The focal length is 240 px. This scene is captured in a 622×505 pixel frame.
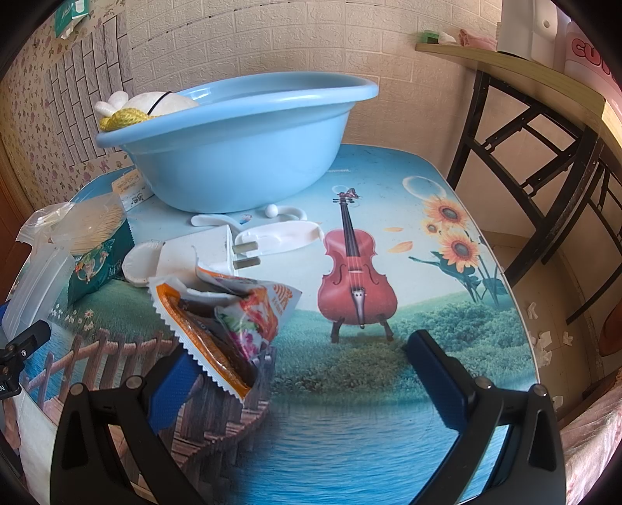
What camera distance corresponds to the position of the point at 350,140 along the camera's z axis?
0.66 meters

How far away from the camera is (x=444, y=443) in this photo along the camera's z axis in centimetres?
7.4

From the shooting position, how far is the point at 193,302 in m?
0.09

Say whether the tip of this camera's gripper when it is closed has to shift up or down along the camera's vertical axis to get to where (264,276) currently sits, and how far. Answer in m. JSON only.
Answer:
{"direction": "up", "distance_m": 0.028}

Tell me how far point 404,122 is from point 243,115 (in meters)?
0.69

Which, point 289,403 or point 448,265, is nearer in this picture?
point 289,403

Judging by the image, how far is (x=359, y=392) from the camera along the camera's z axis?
3.82 inches

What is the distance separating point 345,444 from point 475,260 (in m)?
0.15

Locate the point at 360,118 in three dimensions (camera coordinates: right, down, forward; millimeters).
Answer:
(151, -422, 598)

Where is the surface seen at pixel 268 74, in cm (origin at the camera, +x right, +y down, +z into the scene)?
(-5.4, -25.0, 24.1)

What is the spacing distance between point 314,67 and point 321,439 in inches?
28.67

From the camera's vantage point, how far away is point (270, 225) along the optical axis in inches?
5.55

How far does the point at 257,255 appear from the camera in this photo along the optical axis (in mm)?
151

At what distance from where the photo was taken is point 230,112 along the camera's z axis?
87 millimetres

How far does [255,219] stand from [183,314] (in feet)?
0.35

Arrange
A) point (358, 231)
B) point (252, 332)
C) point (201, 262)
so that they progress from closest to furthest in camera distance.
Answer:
point (252, 332) → point (201, 262) → point (358, 231)

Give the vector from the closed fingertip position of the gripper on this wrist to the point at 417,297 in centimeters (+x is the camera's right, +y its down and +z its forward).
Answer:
(6.4, -1.5, 0.2)

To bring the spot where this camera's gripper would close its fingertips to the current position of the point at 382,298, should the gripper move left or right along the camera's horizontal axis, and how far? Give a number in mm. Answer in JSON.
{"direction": "right", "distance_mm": 41}

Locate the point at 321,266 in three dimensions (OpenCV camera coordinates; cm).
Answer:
(0.8, 0.2, 14.8)

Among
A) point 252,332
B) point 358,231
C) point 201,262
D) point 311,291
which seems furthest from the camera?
point 358,231

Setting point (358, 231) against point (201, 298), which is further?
point (358, 231)

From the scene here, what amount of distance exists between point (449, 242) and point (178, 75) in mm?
821

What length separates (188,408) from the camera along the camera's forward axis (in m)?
0.09

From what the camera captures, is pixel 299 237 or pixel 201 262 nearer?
pixel 201 262

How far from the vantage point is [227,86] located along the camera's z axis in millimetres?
242

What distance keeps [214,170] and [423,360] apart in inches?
6.03

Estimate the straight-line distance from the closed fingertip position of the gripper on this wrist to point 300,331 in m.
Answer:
0.01
